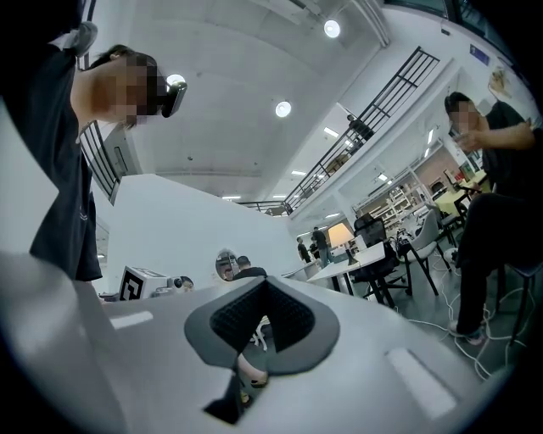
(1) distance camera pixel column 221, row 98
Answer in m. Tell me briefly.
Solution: 3.15 meters, roughly.
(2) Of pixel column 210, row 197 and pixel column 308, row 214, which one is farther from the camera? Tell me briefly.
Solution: Pixel column 308, row 214, I'd say.
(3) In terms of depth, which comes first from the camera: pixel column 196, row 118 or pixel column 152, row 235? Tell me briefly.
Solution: pixel column 152, row 235
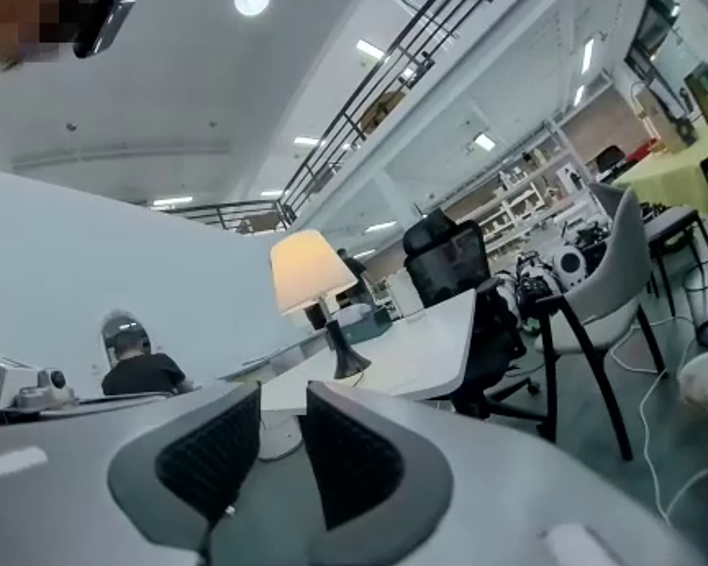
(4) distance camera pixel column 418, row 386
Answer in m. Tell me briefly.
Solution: 0.35 meters, roughly.
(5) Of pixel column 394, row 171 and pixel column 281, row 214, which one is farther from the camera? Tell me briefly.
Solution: Pixel column 281, row 214, I'd say.
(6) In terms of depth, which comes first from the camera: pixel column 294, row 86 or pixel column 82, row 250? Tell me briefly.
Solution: pixel column 82, row 250
